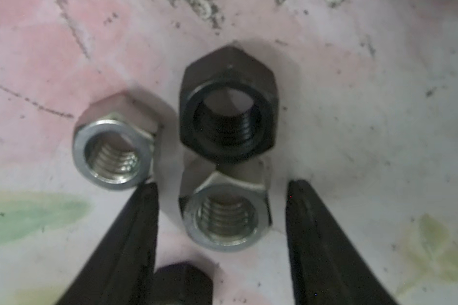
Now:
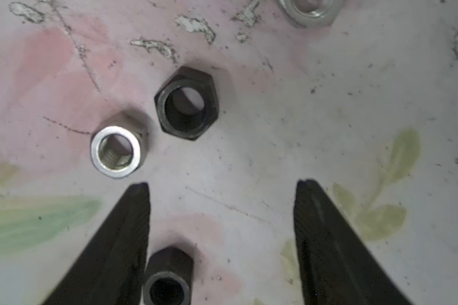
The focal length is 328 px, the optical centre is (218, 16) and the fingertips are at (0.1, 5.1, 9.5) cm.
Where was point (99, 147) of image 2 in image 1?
[88, 145]
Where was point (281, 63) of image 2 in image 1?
[390, 47]
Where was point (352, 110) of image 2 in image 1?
out of view
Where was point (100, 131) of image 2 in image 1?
[90, 123]
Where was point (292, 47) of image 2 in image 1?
[414, 24]
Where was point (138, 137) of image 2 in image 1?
[149, 136]
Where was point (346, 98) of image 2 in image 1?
out of view
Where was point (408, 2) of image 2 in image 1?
out of view
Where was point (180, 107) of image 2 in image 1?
[215, 109]
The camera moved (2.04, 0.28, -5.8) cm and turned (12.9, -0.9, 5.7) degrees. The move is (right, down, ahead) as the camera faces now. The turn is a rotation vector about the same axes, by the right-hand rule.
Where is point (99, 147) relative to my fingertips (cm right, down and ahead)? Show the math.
Match in image 1: (88, 145)
Lens distortion: small
With the camera's turn undone = (88, 145) rotated by (-12.9, 0.9, -5.7) degrees = (96, 253)
Shift in y = 253 - 147 = 106 px
Pixels from centre = 253 - 16 = 237 px
Depth = (focal length * move down - pixels from centre * move ahead) / shift = (328 * 0.28 - 237 * (-5.8)) / 106 = (91.84 - (-1374.6)) / 106 = 1466.44 / 106 = 13.8 cm
Right of the camera: about -5.0 cm
Down from the camera: about 5.2 cm
Offset = (right, down, depth) - fingertips = (-5.0, 5.2, 13.8) - (0.1, 5.1, 9.5) = (-5.1, 0.1, 4.3) cm
Is that point where the fingertips would close? no
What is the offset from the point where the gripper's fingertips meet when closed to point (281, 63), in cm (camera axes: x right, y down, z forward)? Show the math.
Match in image 1: (390, 47)
Lens distortion: small
With the camera's turn undone = (390, 47) rotated by (-12.9, 0.9, -5.7) degrees = (410, 106)
Shift in x = 410 - 281 = 129 px
Pixels from centre = 410 - 218 = 192 px
Depth = (focal length * move right - pixels from centre * move ahead) / shift = (328 * 2.04 - 192 * (-5.8)) / 129 = (669.12 - (-1113.6)) / 129 = 1782.72 / 129 = 13.8 cm
Right of the camera = (x - centre x) * depth / focal length = (281 - 218) * 13.8 / 328 = 2.7 cm
Down from the camera = (y - centre y) * depth / focal length = (63 - 16) * 13.8 / 328 = 2.0 cm
Offset = (right, down, depth) - fingertips = (2.7, 2.0, 13.8) - (0.1, 5.1, 9.5) = (2.6, -3.1, 4.3) cm
Is that point where the fingertips would close? no
